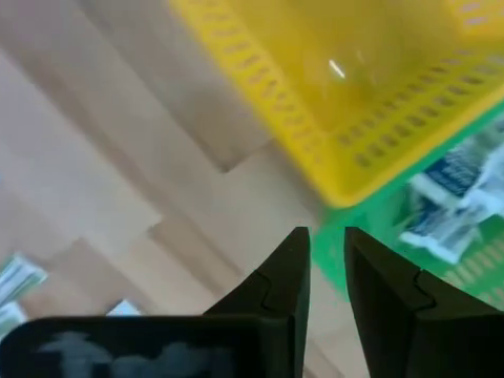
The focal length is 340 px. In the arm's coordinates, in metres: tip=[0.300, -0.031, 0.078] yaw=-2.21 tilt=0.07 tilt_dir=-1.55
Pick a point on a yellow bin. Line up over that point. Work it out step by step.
Yellow bin: at (314, 158)
Going straight down, the gripper lands at: (322, 210)
Offset right in the picture ≈ -0.002 m
Offset up in the picture ≈ 0.020 m
Picture right, in the arm's axes = (cos(yaw), sin(yaw)) = (cos(-2.21), sin(-2.21)) = (-0.597, -0.803)
Picture up, in the arm's axes = (-sin(yaw), cos(yaw)) = (0.803, -0.597)
Move = offset right × picture right + offset up × picture up = -0.002 × (-0.597, -0.803) + 0.020 × (0.803, -0.597) = (0.017, -0.010) m
Goal = tip + move = (0.300, -0.031) + (0.017, -0.010) = (0.317, -0.041) m
Length of the move = √(0.017² + (-0.010)²) = 0.01972 m
Lined up before the move (within 0.02 m)? 0.01972 < 0.02, so yes
